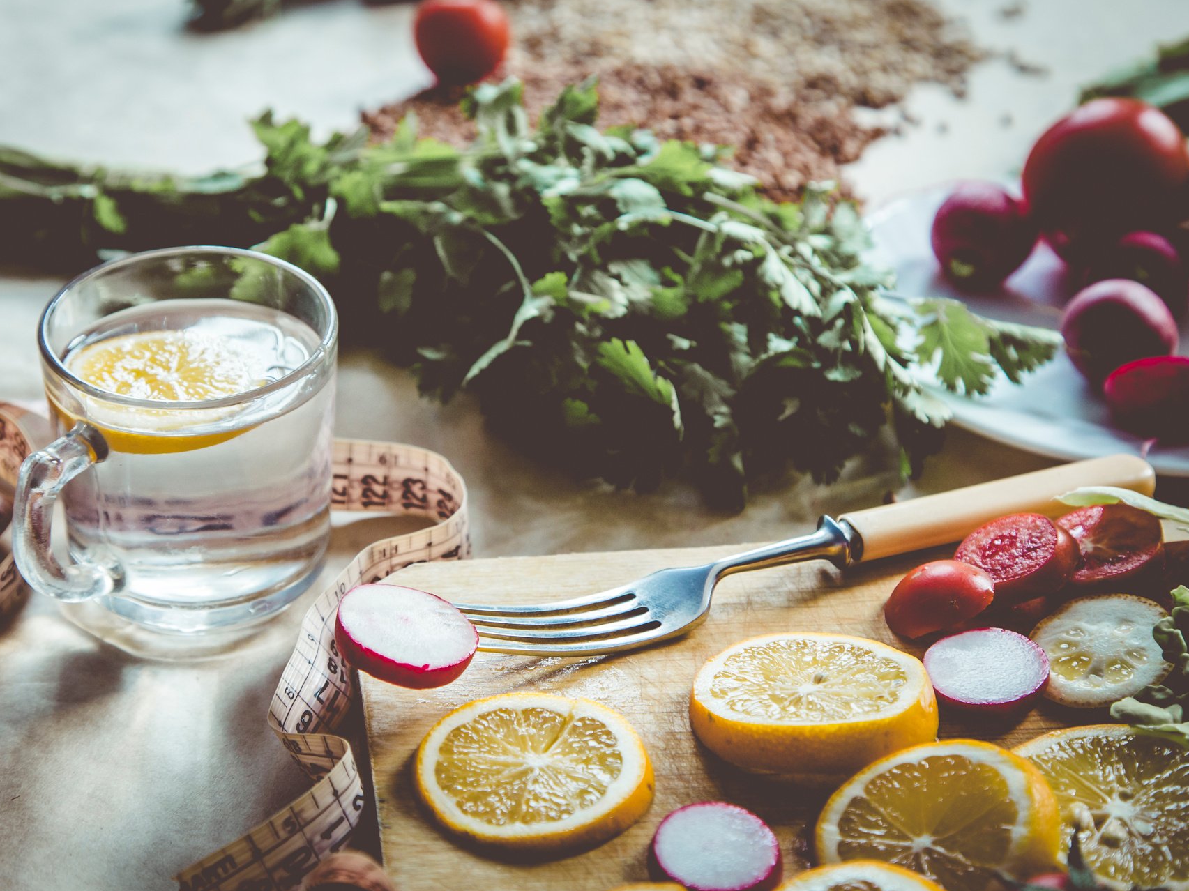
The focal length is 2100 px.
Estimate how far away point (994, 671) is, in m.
0.556
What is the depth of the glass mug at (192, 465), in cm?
58.0
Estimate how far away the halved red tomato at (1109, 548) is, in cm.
59.5
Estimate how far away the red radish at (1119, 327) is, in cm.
68.0
